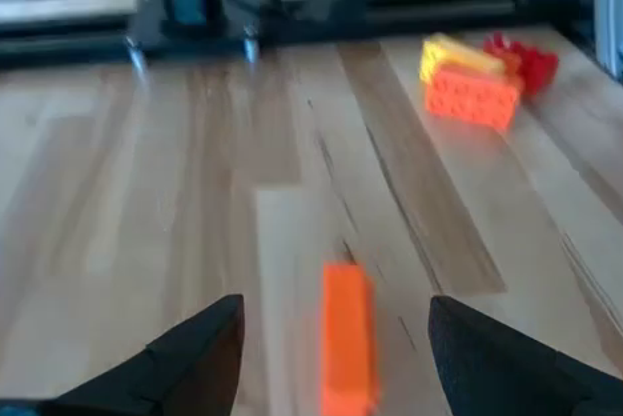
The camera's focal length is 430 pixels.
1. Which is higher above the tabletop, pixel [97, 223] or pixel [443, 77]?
pixel [443, 77]
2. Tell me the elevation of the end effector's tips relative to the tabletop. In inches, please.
4.0
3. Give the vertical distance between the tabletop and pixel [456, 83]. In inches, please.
1.0
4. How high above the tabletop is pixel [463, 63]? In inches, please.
1.2
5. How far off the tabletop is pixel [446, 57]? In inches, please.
1.2
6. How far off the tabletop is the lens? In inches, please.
7.7
